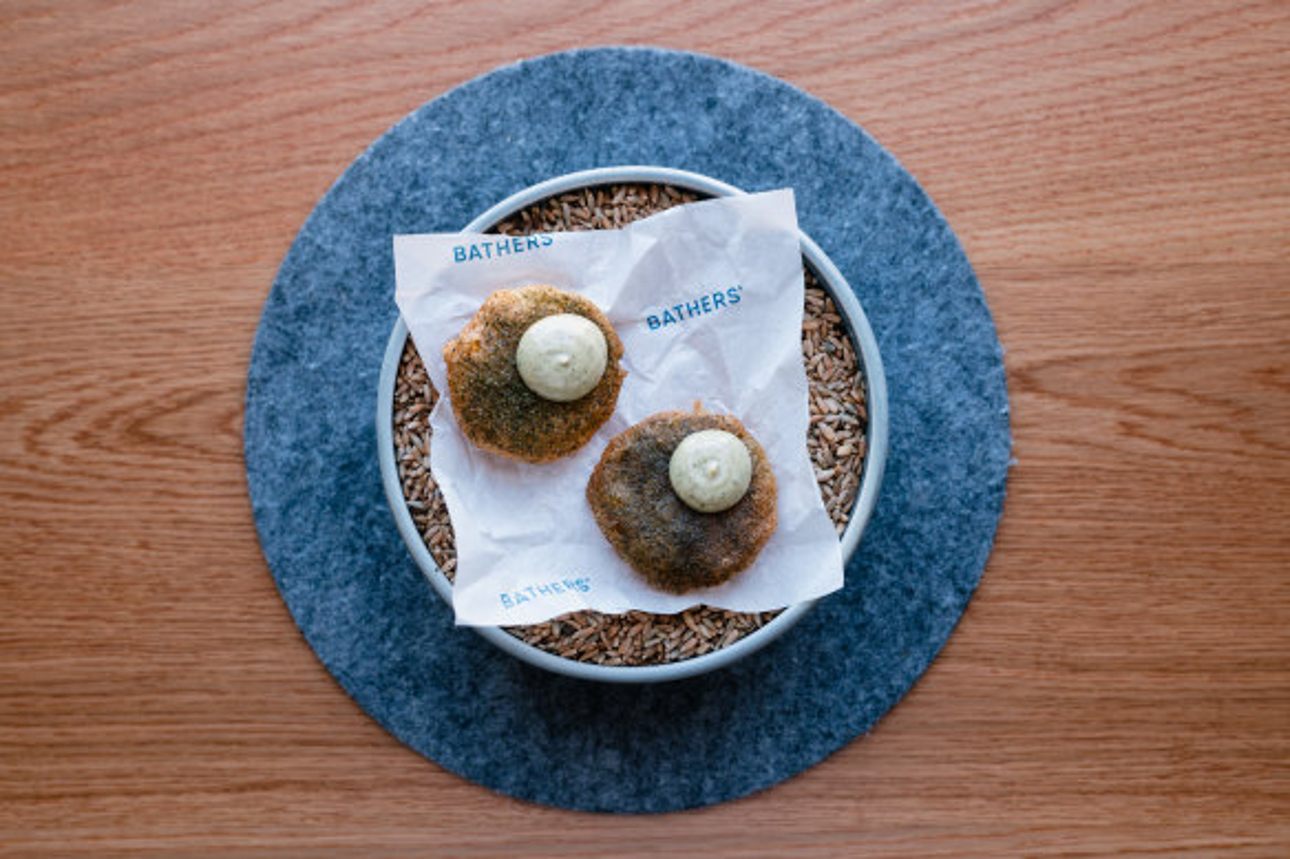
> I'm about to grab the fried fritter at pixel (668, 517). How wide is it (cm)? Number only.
7.9
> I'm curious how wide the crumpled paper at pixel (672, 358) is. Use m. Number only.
0.216
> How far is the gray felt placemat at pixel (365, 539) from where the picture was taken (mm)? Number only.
836
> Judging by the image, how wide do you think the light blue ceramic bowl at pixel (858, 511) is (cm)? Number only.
22.5
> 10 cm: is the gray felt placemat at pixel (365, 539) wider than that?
Yep.
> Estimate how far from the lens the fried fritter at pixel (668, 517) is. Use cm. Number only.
76.2
